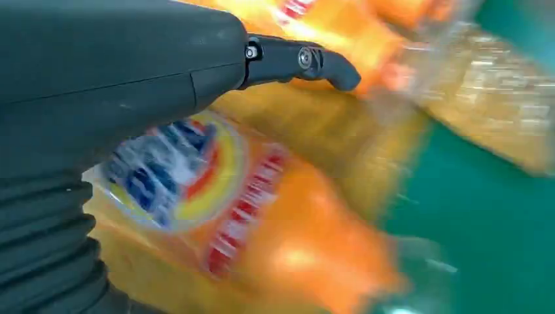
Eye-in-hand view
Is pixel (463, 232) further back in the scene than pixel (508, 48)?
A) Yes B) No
B) No
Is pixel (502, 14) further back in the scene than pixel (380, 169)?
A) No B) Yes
B) Yes
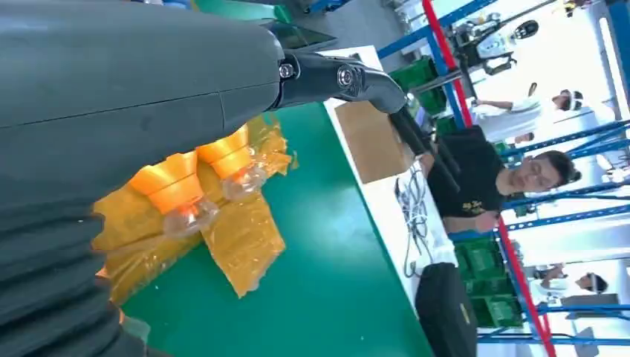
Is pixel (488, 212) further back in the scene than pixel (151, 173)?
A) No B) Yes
B) Yes
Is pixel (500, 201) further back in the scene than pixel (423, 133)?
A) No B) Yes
B) Yes
